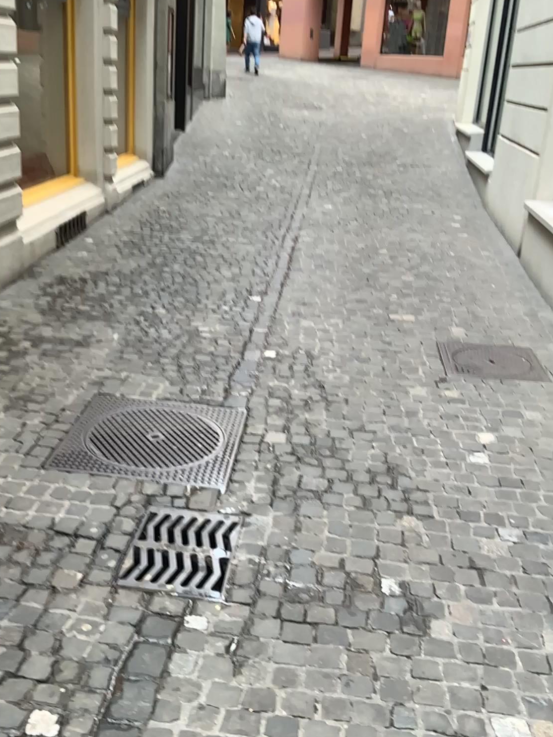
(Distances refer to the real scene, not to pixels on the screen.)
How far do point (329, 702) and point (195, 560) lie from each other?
0.81 m

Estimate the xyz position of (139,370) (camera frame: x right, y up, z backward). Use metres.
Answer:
(-0.77, -0.01, -4.46)

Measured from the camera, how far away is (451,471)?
11.8 ft

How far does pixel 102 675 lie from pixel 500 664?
47.2 inches

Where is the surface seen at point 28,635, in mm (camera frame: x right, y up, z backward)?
(-763, -818, -2423)

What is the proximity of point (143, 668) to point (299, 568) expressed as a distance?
0.74 meters

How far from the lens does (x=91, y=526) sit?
10.0ft

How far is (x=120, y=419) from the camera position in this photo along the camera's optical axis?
3.93 m

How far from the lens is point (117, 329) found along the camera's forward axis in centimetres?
488

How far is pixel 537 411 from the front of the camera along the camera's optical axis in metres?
4.30

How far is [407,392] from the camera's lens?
4401mm

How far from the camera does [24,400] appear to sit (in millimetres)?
4026

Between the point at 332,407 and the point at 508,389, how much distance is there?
1.09m

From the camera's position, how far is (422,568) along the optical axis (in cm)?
291

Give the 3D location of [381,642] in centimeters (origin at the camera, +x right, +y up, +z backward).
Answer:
(33, -86, -252)

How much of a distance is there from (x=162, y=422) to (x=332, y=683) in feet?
6.11

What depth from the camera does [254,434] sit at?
3889mm
